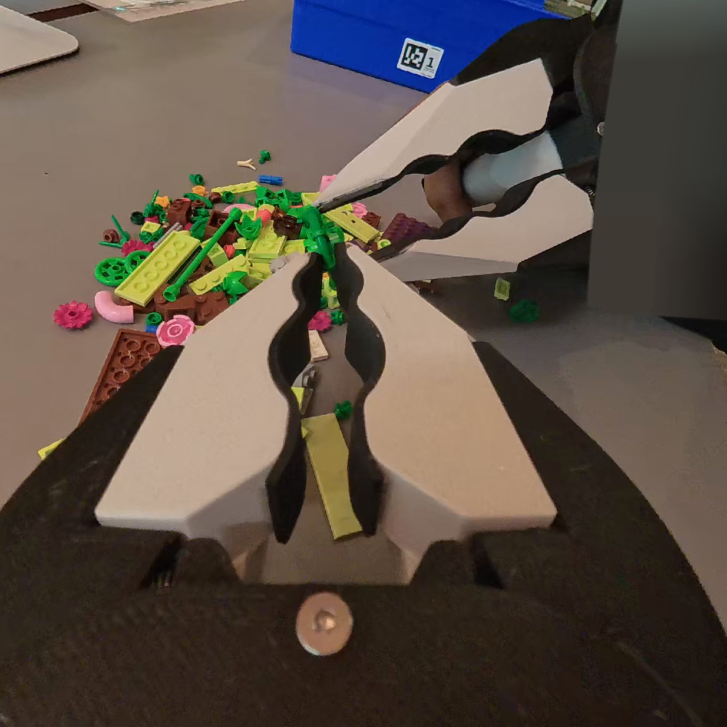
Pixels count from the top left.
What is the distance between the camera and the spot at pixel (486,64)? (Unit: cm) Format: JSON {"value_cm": 15.8}
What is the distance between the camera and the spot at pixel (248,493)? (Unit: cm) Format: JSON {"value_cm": 7.0}
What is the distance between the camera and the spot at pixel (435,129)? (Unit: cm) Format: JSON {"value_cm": 15.3}
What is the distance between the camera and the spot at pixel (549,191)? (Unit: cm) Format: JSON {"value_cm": 17.2}
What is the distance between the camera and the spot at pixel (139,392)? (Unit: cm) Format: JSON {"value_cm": 8.3}
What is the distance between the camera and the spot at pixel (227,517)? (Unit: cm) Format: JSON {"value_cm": 6.8}
